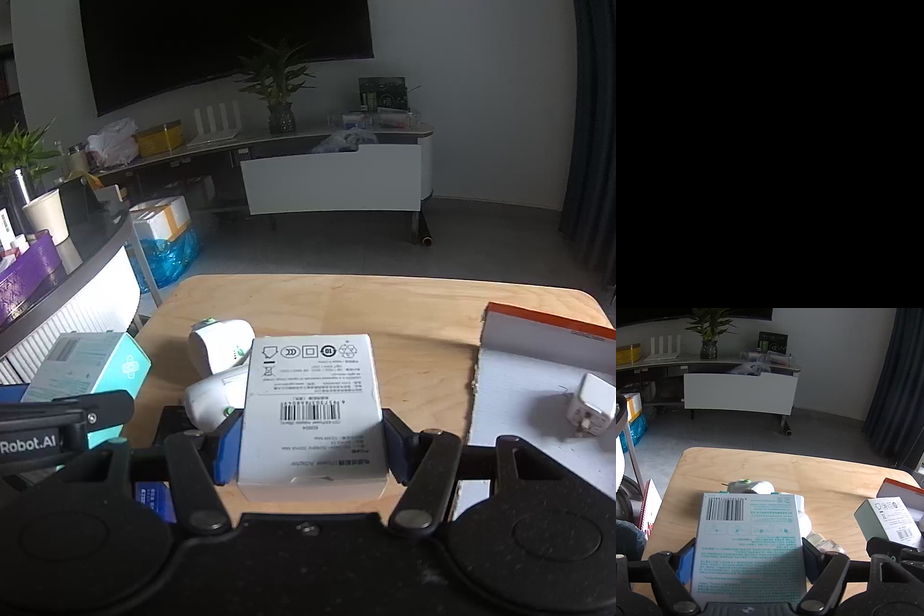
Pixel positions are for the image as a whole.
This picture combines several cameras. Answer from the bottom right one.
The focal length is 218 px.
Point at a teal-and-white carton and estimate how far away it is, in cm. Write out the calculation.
Pixel: (750, 541)
Endpoints: (694, 551), (801, 544)
Apparent size = √((801 − 694)² + (551 − 544)²) = 107 px
Actual size ≈ 6.7 cm
Distance = focal length × actual size / apparent size = 218 × 6.7 / 107 = 13.7 cm
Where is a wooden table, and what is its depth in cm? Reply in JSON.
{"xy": [823, 475], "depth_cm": 41.4}
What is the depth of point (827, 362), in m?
1.27
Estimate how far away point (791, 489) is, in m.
0.37
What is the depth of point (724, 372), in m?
1.04
